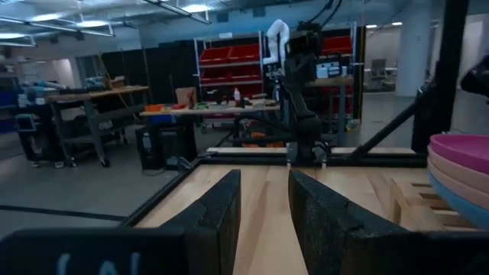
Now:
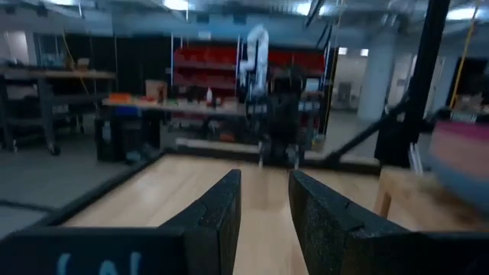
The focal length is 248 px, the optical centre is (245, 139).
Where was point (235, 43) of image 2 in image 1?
[257, 38]
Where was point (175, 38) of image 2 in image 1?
[198, 42]
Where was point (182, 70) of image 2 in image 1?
[208, 72]
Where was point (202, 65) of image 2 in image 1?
[226, 64]
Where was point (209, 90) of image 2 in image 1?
[236, 90]
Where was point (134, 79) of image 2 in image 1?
[165, 86]
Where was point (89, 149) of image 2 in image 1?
[134, 158]
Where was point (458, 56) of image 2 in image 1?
out of view
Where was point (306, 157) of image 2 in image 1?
[333, 154]
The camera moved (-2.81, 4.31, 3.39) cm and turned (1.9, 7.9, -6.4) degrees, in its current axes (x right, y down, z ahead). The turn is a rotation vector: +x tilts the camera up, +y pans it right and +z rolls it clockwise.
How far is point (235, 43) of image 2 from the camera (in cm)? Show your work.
Match in image 1: (257, 38)
Lens distortion: small
Corrected for the turn = (257, 38) rotated by (-1.9, -7.9, 6.4) degrees = (233, 48)
Disparity in y = 48 - 43 = 5 px, too small to triangulate
Depth by eye ≈ 409.3 cm
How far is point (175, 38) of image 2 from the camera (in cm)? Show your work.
Match in image 1: (198, 42)
Lens distortion: small
Corrected for the turn = (198, 42) rotated by (-1.9, -7.9, 6.4) degrees = (173, 42)
Disparity in y = 42 - 38 = 4 px, too small to triangulate
Depth by eye ≈ 440.6 cm
